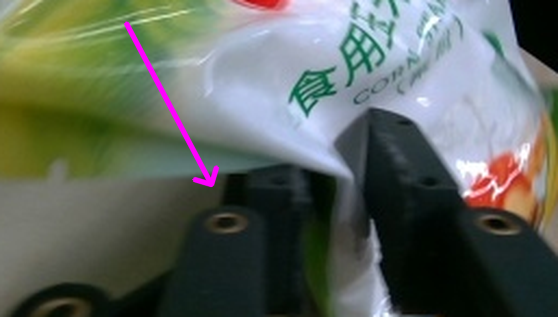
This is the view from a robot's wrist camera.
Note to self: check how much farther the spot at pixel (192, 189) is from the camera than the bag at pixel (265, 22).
0.088 metres
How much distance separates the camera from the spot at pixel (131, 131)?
0.078 metres
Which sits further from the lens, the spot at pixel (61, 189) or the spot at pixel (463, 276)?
the spot at pixel (61, 189)
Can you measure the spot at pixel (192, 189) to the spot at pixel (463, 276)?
0.122 metres
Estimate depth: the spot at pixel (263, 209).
0.080 metres
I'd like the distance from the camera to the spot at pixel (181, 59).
0.078 metres
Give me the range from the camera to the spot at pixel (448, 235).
0.073 metres
